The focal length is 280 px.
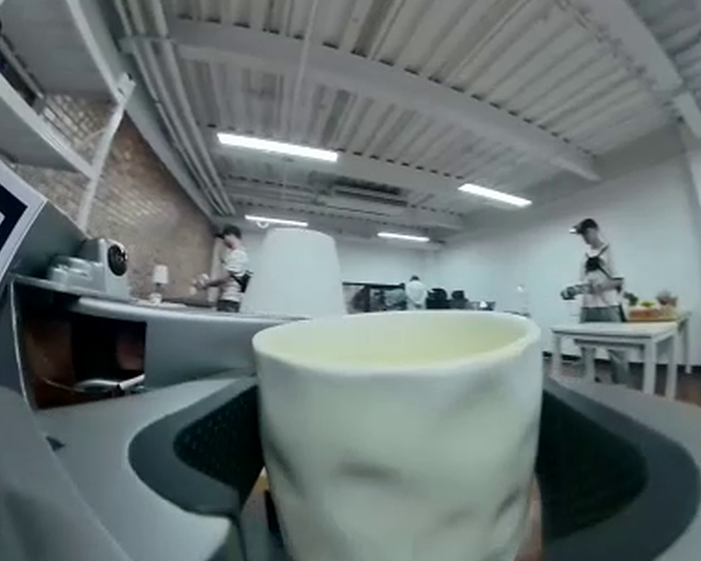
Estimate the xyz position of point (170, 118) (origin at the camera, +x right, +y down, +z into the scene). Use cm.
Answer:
(-183.1, -148.3, 224.3)

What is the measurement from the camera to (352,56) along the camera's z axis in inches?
68.58

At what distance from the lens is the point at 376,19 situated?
1.407 m

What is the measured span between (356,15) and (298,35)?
1.613 feet

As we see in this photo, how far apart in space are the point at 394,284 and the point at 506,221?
2509mm

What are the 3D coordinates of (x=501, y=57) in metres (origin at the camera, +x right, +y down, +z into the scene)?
(1.137, -1.726, 1.514)

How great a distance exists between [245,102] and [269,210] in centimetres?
256.4

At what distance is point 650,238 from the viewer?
2.034m

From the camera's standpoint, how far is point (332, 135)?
3.005 m

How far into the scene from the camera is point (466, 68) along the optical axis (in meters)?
1.716

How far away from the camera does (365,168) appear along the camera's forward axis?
11.214 ft

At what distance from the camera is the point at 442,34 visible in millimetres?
1432

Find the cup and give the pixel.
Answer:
[403, 466]

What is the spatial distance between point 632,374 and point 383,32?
4.120m

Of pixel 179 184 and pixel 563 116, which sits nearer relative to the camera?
pixel 563 116

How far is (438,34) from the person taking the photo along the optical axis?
144.3cm

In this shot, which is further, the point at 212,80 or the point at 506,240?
the point at 506,240
